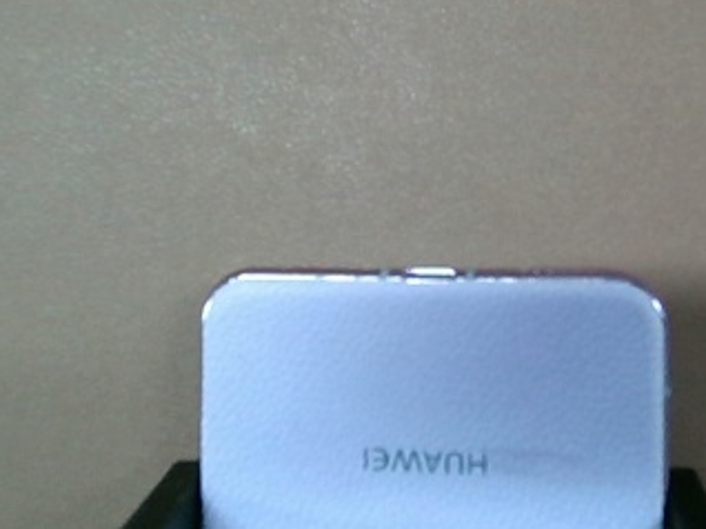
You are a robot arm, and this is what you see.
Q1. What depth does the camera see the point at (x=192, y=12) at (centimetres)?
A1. Approx. 16.1 cm.

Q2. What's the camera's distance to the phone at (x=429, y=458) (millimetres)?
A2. Approx. 135 mm.

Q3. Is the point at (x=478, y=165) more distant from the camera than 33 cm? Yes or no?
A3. No.

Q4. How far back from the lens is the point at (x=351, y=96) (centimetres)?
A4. Approx. 15.5 cm.

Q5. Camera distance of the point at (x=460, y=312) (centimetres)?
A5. Approx. 13.3 cm.

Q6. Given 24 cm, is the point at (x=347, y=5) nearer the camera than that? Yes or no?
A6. Yes.

